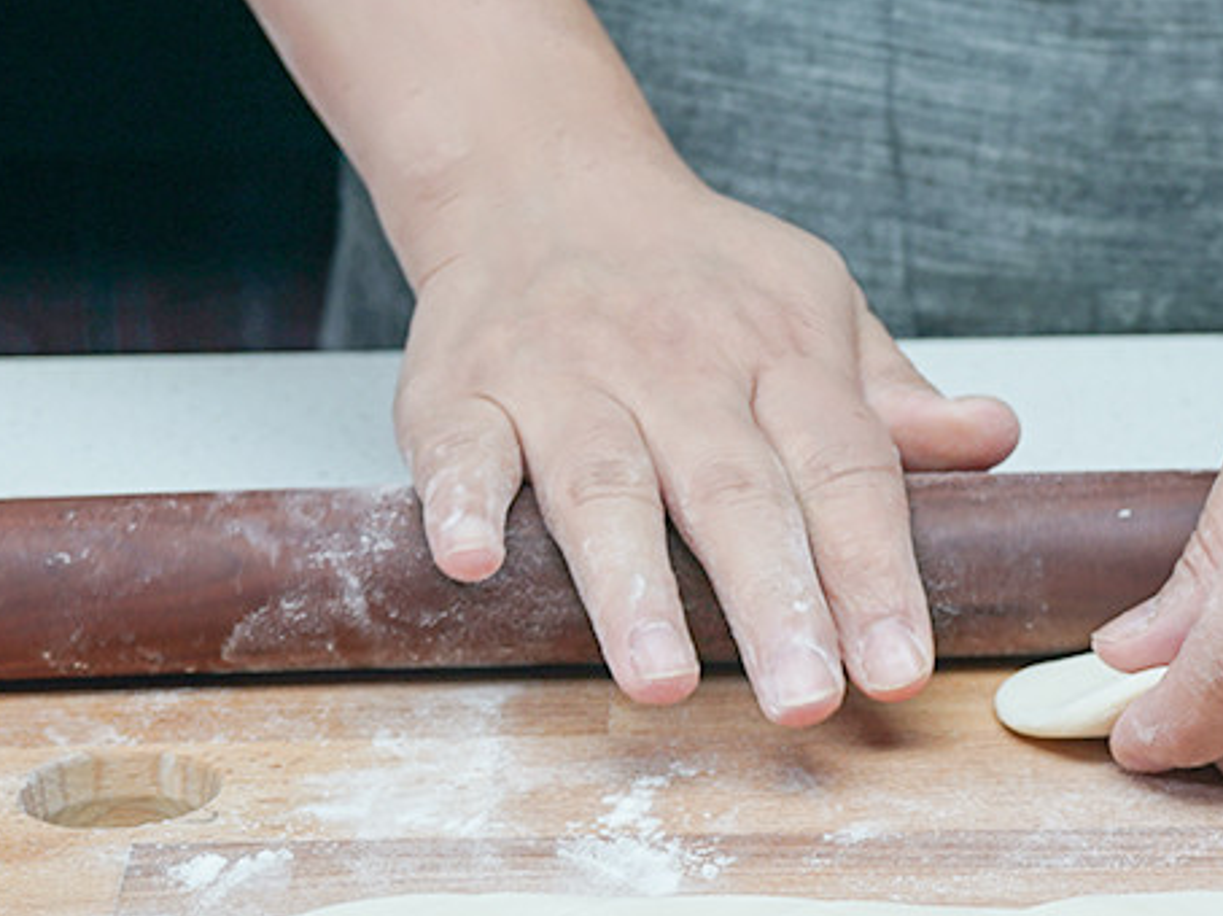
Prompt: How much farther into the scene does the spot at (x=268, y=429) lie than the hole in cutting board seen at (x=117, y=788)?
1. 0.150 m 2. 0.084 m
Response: 1.

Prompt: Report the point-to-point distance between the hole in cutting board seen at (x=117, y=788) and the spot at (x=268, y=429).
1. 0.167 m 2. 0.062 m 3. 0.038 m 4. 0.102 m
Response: 1.

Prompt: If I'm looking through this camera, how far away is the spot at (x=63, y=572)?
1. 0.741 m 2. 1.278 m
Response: 1.

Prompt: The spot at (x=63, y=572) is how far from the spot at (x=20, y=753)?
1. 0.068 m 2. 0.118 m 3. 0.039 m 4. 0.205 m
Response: 3.

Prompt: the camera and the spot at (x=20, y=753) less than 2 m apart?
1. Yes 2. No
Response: 1.

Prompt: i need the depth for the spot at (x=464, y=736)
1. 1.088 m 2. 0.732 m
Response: 2.

